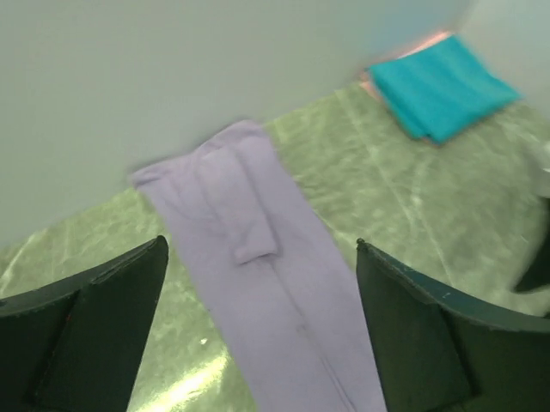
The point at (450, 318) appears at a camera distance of 0.07 m.
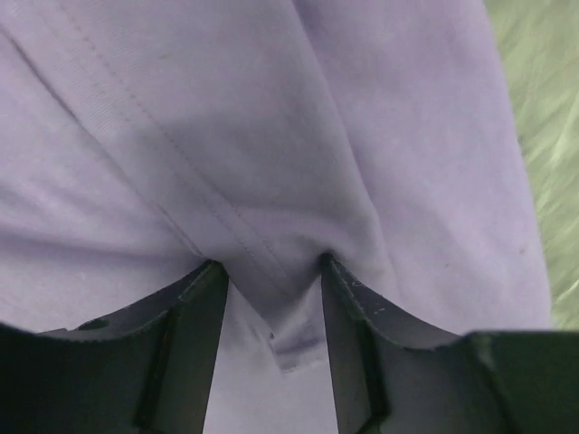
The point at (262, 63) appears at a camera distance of 0.12 m.
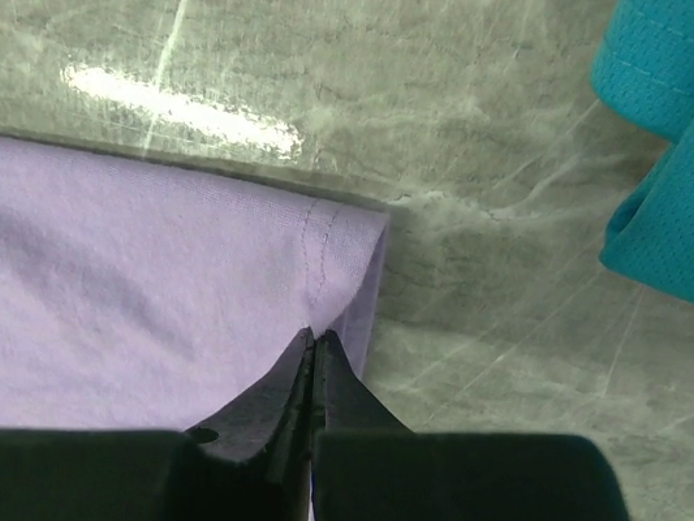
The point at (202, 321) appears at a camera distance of 0.17 m.
